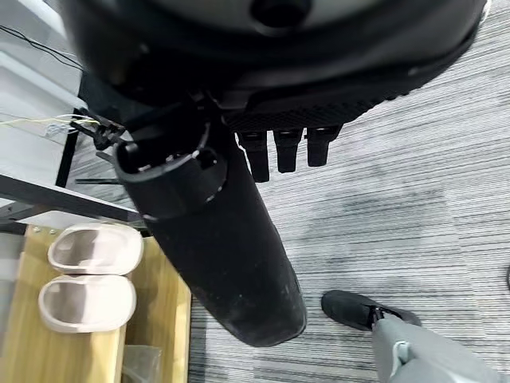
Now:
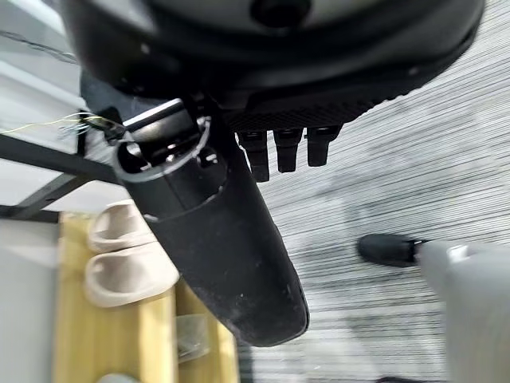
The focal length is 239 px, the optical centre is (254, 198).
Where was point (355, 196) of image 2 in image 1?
[327, 249]
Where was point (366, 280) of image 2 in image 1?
[325, 336]
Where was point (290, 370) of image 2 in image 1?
out of view
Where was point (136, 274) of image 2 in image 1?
[89, 306]
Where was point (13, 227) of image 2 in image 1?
out of view
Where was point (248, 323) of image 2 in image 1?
on the gripper
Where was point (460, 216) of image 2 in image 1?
[422, 289]
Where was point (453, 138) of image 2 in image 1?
[425, 210]
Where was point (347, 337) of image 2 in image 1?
out of view
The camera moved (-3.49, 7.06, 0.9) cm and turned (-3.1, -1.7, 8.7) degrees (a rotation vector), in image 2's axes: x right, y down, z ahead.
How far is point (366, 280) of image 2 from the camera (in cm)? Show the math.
In image 1: (325, 336)
Lens distortion: small
Without the rotation = (325, 336) rotated by (3.1, 1.7, -8.7) degrees = (349, 308)
Disparity in y = 308 - 280 = 28 px
Pixels from centre = 308 - 198 = 110 px
Depth = (focal length · move down - pixels from centre · move ahead) / disparity = (239 · 7.06 - 110 · 0.9) / 28 = (1687.34 - 99) / 28 = 1588.34 / 28 = 56.7 cm
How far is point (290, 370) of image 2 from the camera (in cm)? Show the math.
In image 1: out of view, so can't triangulate
Estimated depth ≈ 60.3 cm
